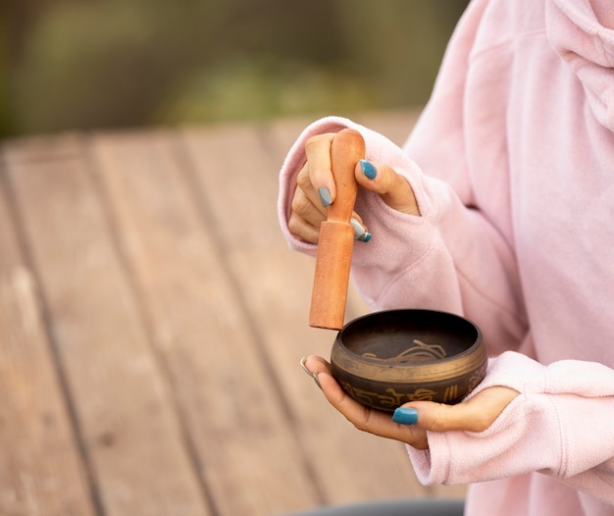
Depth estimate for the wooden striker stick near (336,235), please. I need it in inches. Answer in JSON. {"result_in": 42.9}
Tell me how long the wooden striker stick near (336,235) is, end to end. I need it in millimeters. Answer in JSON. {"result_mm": 150}
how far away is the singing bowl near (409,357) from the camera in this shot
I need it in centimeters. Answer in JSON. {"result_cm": 116.2}
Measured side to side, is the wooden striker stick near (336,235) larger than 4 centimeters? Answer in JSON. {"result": false}
